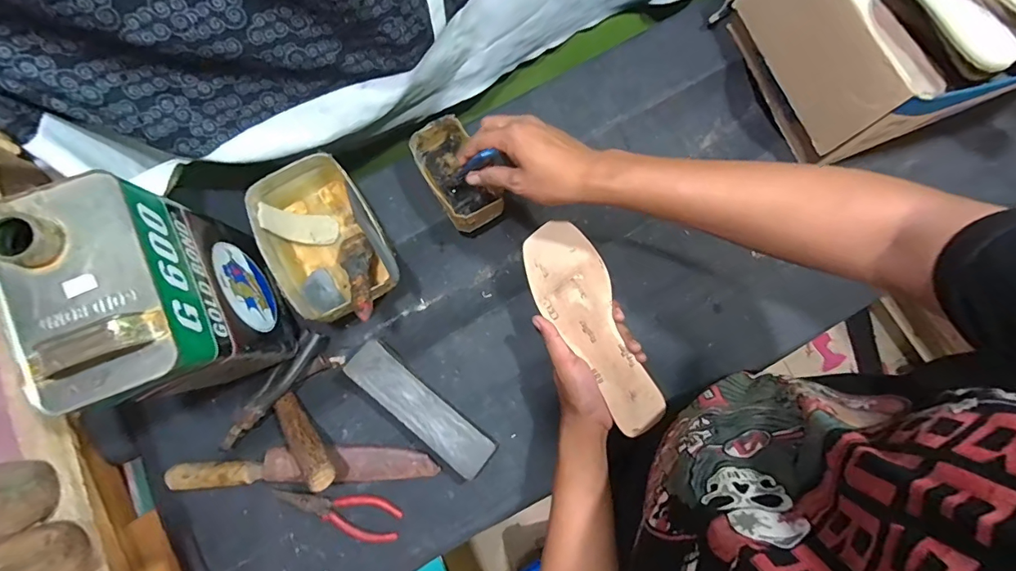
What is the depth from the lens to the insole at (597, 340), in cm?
51.4
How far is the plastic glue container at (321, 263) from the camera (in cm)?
55.9
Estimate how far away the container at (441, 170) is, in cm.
57.8
